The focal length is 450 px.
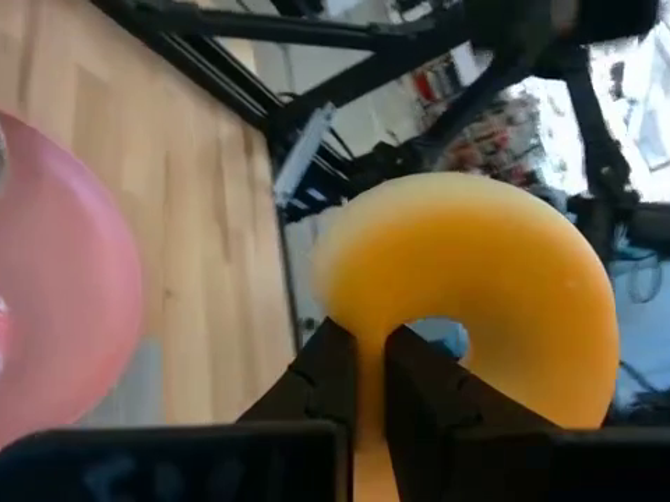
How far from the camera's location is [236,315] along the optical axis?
0.451 m

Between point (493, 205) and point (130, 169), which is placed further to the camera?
point (130, 169)

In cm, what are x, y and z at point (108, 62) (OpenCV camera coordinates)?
(-20.9, -17.4, 41.1)

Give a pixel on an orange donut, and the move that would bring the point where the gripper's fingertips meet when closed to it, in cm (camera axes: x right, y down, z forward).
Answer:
[471,287], offset (2.0, -1.2, -1.2)

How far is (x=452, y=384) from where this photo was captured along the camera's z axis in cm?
7.1

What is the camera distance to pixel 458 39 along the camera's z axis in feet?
1.804

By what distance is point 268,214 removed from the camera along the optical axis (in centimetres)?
57.1

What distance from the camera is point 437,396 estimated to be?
0.221 ft

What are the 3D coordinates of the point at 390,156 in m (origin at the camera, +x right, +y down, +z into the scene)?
(0.098, -0.167, 0.807)

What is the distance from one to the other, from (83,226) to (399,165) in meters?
0.580

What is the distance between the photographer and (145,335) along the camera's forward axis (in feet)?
1.134

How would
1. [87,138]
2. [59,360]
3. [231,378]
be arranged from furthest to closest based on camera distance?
[231,378] > [87,138] > [59,360]

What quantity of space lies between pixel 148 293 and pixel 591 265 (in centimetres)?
33.8

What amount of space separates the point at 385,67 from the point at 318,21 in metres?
0.100

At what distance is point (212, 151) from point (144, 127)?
9.7 cm

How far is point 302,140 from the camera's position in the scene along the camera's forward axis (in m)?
0.609

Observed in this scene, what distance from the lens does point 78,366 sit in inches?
11.01

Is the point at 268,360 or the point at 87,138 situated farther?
the point at 268,360
